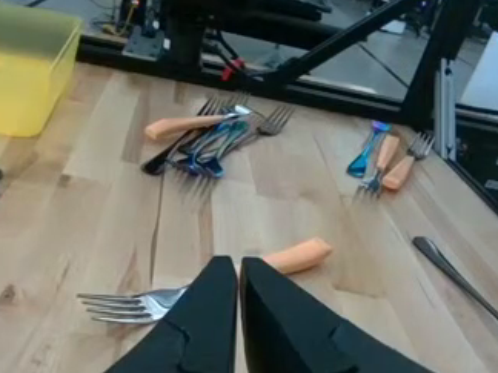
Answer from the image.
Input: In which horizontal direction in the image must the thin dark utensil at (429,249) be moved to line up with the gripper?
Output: left
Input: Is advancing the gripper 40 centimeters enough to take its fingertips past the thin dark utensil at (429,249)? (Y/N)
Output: Y
